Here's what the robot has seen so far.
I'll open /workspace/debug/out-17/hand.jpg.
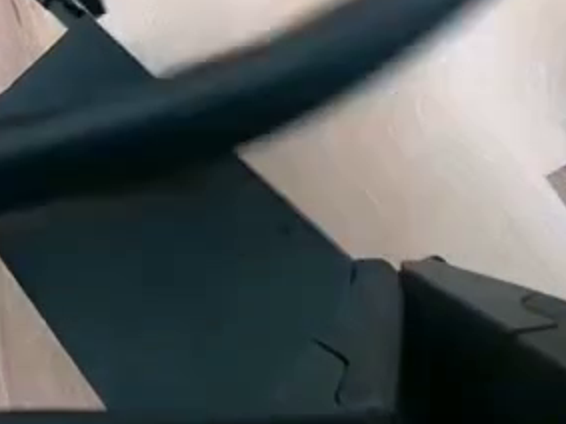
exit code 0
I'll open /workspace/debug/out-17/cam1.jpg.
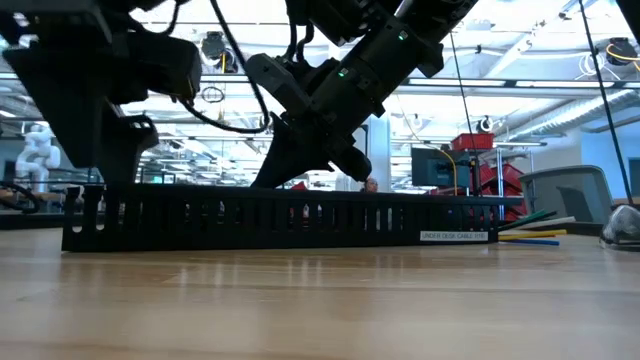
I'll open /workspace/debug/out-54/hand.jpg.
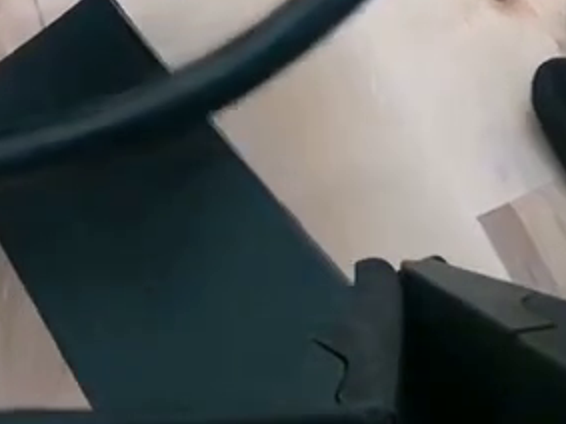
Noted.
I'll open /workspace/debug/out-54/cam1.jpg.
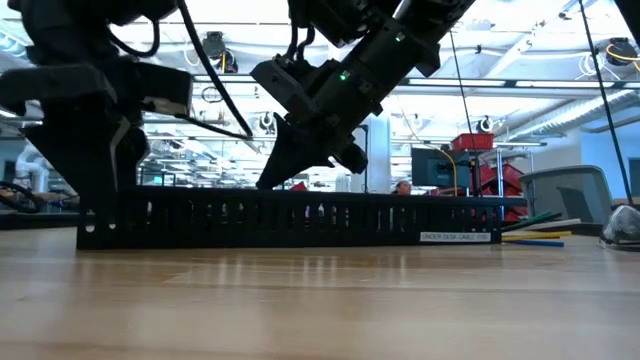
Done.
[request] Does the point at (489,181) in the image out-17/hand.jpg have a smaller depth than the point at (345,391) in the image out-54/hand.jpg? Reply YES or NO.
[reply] NO
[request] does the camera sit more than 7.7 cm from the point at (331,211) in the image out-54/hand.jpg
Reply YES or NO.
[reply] YES
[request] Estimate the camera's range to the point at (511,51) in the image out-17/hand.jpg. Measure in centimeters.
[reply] Approximately 16.2 cm
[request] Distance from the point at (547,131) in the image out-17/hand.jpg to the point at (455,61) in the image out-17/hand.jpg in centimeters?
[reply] Approximately 3.1 cm
